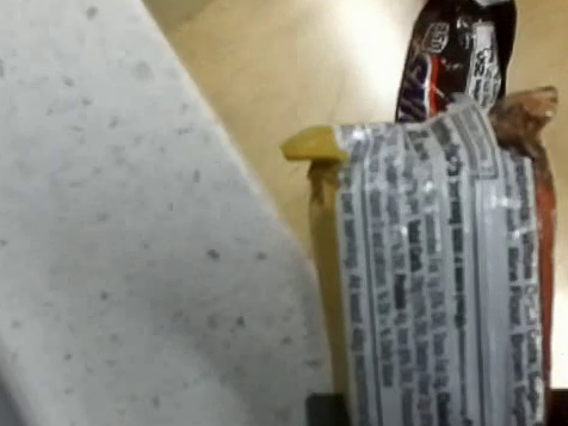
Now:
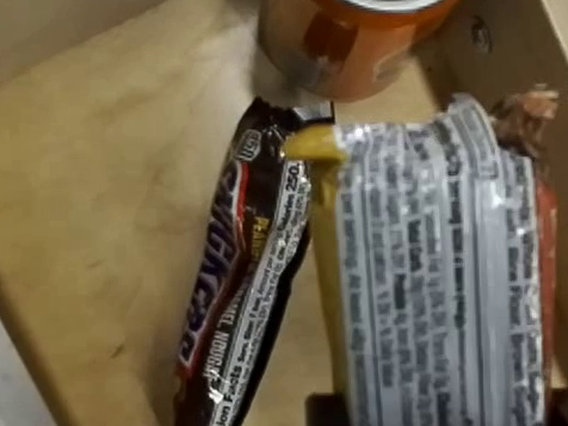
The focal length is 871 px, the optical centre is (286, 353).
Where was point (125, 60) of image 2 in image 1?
out of view
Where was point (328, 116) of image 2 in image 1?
[501, 0]
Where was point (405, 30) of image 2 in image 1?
out of view
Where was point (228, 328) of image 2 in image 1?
hidden
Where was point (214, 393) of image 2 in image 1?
hidden
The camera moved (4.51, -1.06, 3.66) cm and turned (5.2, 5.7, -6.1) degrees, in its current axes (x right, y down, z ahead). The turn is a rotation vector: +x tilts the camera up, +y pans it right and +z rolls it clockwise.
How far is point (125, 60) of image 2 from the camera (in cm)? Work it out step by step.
In image 1: out of view, so can't triangulate
Depth by eye ≈ 31.1 cm
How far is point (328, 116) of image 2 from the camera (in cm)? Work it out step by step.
In image 1: (501, 0)
Lens distortion: small
With the camera's turn undone = (501, 0) rotated by (-5.2, -5.7, 6.1) degrees = (436, 114)
Disparity in x = 436 - 328 = 108 px
Pixels from centre = 436 - 286 = 150 px
Depth = (focal length × move right - pixels from centre × move ahead) / disparity = (871 × 4.51 - 150 × 3.66) / 108 = (3928.21 - 549) / 108 = 3379.21 / 108 = 31.3 cm
